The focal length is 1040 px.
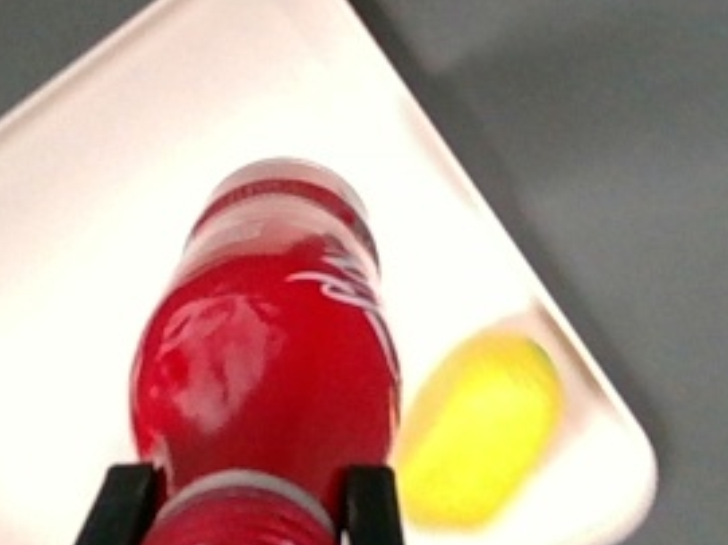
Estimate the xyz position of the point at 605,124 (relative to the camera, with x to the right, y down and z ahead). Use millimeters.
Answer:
(84, -52, 365)

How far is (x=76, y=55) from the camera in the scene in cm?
37.8

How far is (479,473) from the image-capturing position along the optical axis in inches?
14.57

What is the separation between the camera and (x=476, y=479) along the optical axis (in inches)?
14.60

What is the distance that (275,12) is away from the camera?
14.31 inches

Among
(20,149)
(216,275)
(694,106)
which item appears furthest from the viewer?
(20,149)

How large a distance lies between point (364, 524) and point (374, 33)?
0.850 feet

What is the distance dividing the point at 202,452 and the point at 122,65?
250 millimetres

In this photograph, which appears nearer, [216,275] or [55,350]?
[216,275]

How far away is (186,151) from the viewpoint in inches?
15.00

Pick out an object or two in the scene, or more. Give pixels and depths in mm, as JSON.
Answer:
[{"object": "bottle", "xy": [264, 355], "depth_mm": 168}, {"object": "tray", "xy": [36, 261], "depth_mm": 400}]

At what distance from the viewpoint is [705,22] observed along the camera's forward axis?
35.2cm

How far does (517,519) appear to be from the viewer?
409 mm

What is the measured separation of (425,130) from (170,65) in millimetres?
96

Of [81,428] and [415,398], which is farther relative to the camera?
[81,428]

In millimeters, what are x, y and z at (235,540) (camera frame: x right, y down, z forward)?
(-15, 31, 122)

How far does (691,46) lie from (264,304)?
0.775 feet

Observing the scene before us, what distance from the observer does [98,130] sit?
1.255ft
